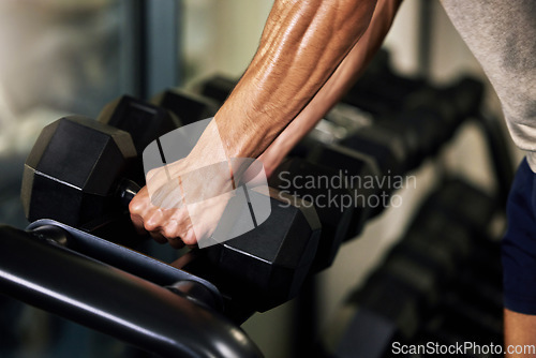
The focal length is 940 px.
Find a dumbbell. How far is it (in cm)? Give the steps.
Location: (97, 190)
Edges: (30, 153), (309, 265)
Span in the image = sqrt((309 - 30)^2 + (265 - 153)^2) = 301 px
Actual span ≈ 34.0 cm
Distance from the camera = focal length * actual span / span in the image = 940 * 34.0 / 301 = 106.2 cm
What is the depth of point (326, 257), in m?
1.156
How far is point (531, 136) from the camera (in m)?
1.091
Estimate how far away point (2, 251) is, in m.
0.930
